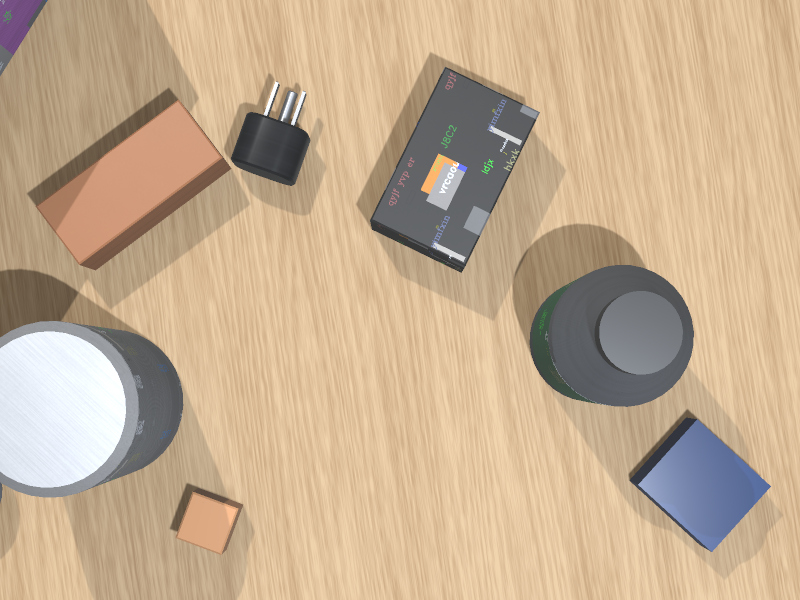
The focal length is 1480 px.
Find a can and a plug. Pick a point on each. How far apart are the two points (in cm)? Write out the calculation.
Can: pixel (82, 406), depth ≈ 55.1 cm
Plug: pixel (273, 142), depth ≈ 64.6 cm
Offset in the image plane ≈ 12.5 cm
Depth offset = 64.6 - 55.1 = 9.5 cm
Straight-line distance = √(offset in the image plane² + depth offset²) = √(12.5² + 9.5²) = 15.7 cm
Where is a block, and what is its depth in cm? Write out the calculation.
Position in the image: (209, 521)
Edge pixels: (200, 546), (218, 495)
Size in pixels = √((218 - 200)² + (546 - 495)²) = 54 px
Actual size ≈ 2.3 cm
Depth = focal length · actual size / size in pixels = 1480 · 2.3 / 54 = 63.0 cm
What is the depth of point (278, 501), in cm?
67.1
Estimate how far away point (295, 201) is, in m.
0.677
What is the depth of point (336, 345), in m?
0.674
